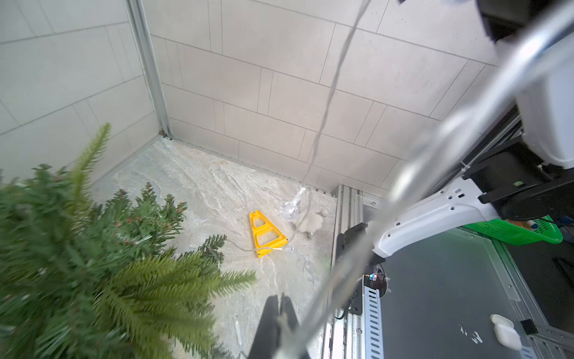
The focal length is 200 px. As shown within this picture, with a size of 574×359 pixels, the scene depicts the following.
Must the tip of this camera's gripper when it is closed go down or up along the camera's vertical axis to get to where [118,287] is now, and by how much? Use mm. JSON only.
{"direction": "down", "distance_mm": 36}

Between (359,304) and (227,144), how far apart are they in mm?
652

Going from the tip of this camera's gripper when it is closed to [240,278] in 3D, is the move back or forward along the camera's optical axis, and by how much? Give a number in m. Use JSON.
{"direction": "forward", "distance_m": 0.110}

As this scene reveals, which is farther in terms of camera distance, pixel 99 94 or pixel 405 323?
pixel 99 94

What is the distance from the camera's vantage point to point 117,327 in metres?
0.173

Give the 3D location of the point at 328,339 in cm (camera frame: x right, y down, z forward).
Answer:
(10.4, 30.3, 42.8)

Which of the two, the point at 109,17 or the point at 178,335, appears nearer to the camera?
the point at 178,335

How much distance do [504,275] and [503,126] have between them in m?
0.434

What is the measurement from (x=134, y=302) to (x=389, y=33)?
0.623 m

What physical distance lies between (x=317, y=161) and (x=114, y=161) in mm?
678

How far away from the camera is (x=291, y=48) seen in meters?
0.519

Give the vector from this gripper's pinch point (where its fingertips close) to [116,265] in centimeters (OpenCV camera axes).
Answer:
(-14.4, 1.4, 8.2)

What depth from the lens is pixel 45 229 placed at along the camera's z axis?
0.151 m

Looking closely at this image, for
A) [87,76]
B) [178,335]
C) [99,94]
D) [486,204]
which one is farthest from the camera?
[99,94]

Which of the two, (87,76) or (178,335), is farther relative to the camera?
(87,76)

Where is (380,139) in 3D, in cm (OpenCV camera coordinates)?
(30.6, -13.5, 60.8)

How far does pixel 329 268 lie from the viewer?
534mm

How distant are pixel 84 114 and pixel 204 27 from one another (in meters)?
0.385

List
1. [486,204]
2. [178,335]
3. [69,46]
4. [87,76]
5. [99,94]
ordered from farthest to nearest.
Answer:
[99,94] → [87,76] → [69,46] → [486,204] → [178,335]

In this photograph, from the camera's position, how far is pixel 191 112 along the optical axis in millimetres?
737

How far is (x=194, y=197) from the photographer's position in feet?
1.967

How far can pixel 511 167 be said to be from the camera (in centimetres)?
28.8

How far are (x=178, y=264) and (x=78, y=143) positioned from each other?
0.579m

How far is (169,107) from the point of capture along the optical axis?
0.749 metres

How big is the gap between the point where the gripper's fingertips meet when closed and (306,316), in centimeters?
41.8

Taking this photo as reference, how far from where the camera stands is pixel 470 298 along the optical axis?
0.541m

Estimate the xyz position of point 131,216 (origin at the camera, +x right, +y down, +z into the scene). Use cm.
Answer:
(-14.7, 2.6, 19.9)
